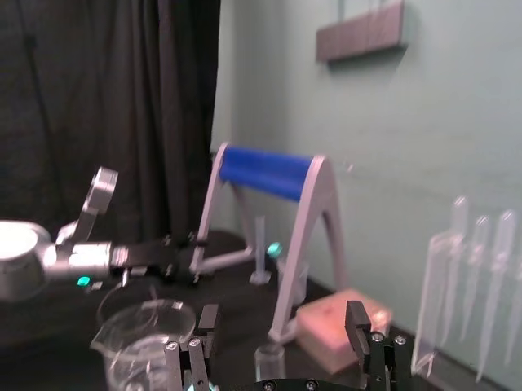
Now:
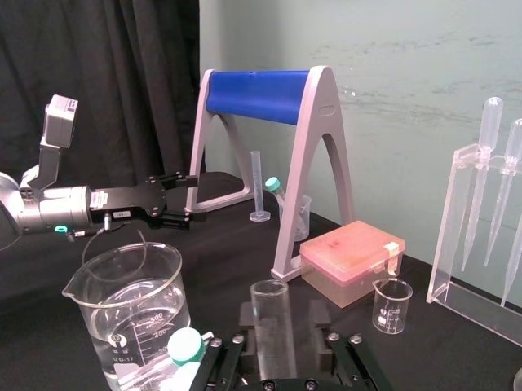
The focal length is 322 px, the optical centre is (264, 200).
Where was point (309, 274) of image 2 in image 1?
[304, 339]
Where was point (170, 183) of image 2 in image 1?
[183, 244]
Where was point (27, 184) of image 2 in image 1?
[62, 240]
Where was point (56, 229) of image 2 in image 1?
[79, 280]
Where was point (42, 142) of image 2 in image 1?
[85, 207]
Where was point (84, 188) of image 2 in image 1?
[108, 245]
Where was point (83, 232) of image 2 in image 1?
[100, 284]
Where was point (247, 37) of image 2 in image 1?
[257, 109]
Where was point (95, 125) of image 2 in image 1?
hidden
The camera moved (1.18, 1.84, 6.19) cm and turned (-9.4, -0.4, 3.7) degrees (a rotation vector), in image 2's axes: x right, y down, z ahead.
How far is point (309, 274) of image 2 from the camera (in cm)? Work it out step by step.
In image 1: (304, 339)
Lens distortion: small
With the camera's turn undone = (304, 339) rotated by (9.4, 0.4, -3.7) degrees = (311, 277)
Disparity in y = 277 - 274 = 3 px, too small to triangulate
Depth by eye ~ 43.5 cm
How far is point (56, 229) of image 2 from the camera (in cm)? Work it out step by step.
In image 1: (79, 280)
Lens distortion: small
With the camera's turn undone = (79, 280) rotated by (9.4, 0.4, -3.7) degrees = (91, 237)
Disparity in x = 91 - 56 = 35 px
Pixels from centre = 91 - 264 = -173 px
Depth = (focal length * move right - pixels from centre * move ahead) / disparity = (322 * 1.18 - (-173) * 6.19) / 35 = (379.96 - (-1070.87)) / 35 = 1450.83 / 35 = 41.5 cm
